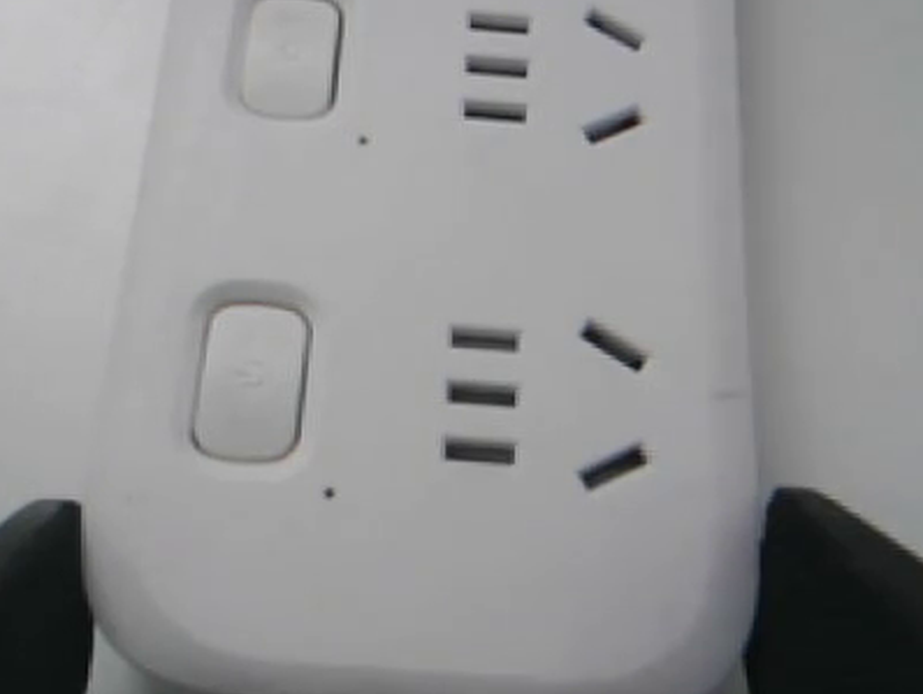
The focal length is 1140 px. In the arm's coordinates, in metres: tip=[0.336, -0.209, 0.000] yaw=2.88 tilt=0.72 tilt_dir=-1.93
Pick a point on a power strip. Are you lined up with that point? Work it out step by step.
Power strip: pixel (427, 463)
Spot straight below the gripper: (426, 624)
Error right in the image ≈ -0.002 m
Error up in the image ≈ 0.012 m
Image right, in the arm's axes = (cos(yaw), sin(yaw)) = (cos(2.88), sin(2.88)) = (-0.966, 0.259)
Image up, in the arm's axes = (-sin(yaw), cos(yaw)) = (-0.259, -0.966)
Move = error right × image right + error up × image up = -0.002 × (-0.966, 0.259) + 0.012 × (-0.259, -0.966) = (-0.001, -0.012) m
Goal = tip + move = (0.336, -0.209) + (-0.001, -0.012) = (0.335, -0.221) m
Distance to move = √((-0.001)² + (-0.012)²) = 0.012 m
Lined up (within 0.02 m)? 0.012 < 0.02, so yes
